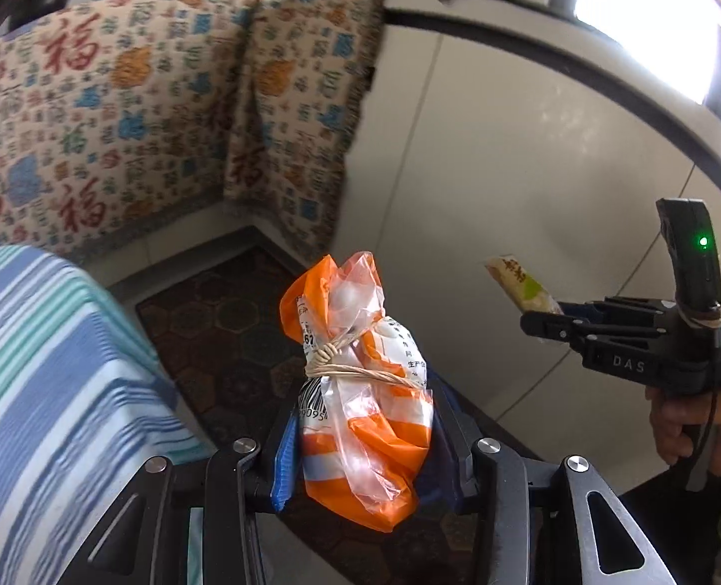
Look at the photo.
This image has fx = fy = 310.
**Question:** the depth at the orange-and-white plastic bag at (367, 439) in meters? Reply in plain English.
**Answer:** 0.087 metres.

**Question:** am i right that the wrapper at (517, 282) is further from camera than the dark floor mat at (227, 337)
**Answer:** No

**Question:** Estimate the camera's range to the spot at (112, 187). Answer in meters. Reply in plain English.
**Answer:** It's about 0.475 metres away.

